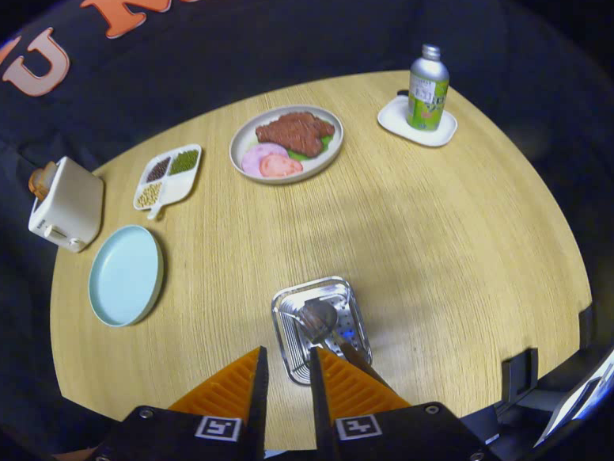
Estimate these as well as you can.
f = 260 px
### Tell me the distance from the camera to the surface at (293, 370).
Somewhere near 0.266 m.

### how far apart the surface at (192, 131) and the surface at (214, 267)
The distance is about 0.422 m.

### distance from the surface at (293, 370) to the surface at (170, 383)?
0.205 m

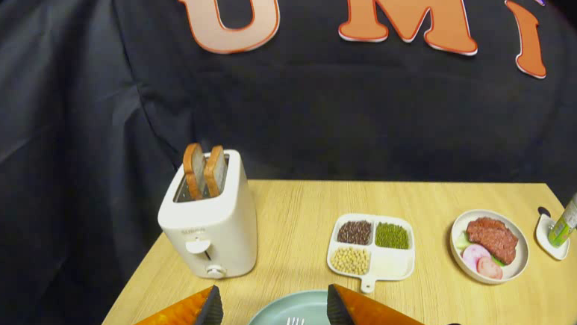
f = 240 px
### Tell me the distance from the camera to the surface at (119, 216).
Somewhere near 0.701 m.

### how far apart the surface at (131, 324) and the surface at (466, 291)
The distance is about 0.596 m.

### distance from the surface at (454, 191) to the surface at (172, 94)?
0.905 m

